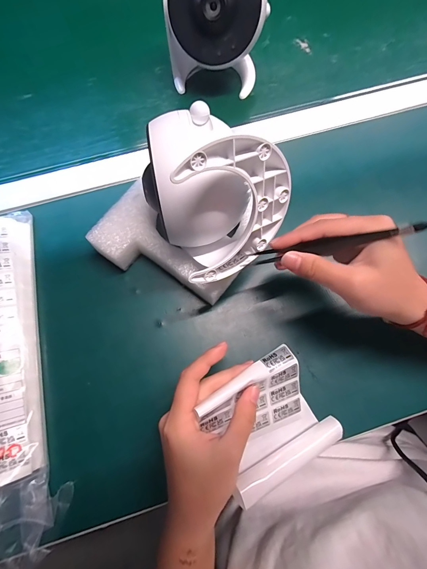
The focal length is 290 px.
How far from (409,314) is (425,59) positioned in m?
0.425

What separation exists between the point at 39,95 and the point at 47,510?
1.626 ft

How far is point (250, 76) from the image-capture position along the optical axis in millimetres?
407

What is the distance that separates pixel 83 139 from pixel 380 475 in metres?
0.532

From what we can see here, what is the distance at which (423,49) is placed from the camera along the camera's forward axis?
1.381 ft

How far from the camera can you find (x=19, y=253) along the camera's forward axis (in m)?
0.318

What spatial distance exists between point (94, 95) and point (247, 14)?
0.735 feet

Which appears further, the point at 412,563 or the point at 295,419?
the point at 295,419

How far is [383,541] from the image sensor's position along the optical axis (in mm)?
204

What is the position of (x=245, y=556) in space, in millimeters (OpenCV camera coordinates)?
(29, 241, 254)

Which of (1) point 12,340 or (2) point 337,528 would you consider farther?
(1) point 12,340

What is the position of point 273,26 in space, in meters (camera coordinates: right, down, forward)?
(0.093, -0.398, 0.442)

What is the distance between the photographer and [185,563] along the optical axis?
0.216m

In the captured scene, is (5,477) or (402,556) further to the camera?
(5,477)

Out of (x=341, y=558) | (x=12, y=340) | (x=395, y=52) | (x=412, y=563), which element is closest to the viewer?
(x=412, y=563)

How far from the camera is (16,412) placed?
0.860 ft

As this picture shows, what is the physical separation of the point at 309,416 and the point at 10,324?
31.4cm

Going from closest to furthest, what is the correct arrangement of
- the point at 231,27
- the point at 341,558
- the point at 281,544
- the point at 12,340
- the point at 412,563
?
the point at 412,563 < the point at 341,558 < the point at 281,544 < the point at 12,340 < the point at 231,27

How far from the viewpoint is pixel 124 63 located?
1.388ft

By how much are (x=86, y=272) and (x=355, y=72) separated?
0.462m

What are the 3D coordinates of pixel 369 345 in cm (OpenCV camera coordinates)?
(16.2, 6.3, 29.7)

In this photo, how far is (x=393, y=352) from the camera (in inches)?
11.50

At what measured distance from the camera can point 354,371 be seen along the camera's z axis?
11.37 inches
